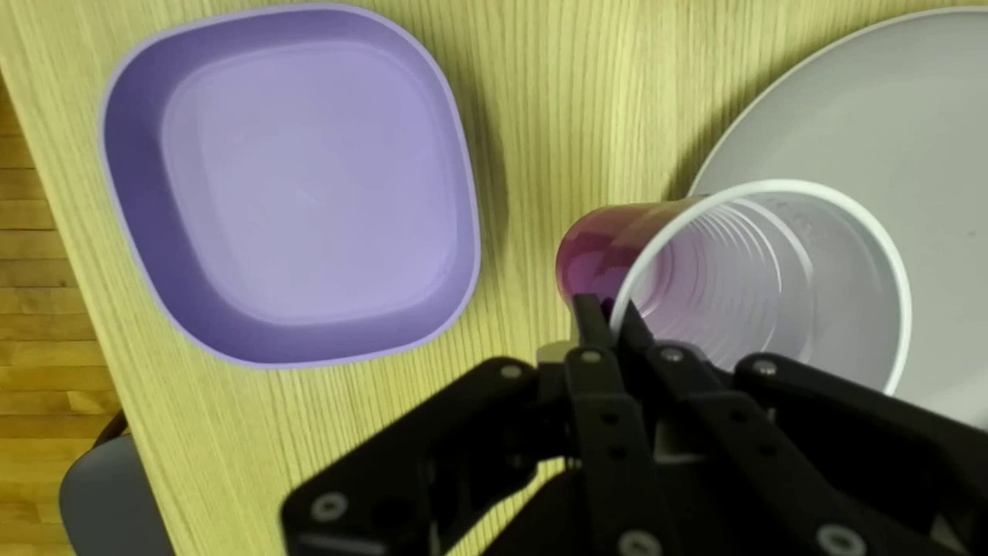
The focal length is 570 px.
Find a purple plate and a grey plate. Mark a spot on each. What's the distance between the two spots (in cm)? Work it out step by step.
Purple plate: at (286, 159), depth ≈ 31.3 cm
Grey plate: at (866, 124), depth ≈ 30.0 cm
Gap in the image plane ≈ 31.2 cm
Depth gap = 31.3 - 30.0 = 1.3 cm
Distance = √(gap in the image plane² + depth gap²) = √(31.2² + 1.3²) = 31.2 cm
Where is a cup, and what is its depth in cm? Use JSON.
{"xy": [756, 267], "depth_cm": 23.3}
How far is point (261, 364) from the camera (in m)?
0.324
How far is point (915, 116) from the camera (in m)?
0.299
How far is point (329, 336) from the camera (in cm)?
34.0
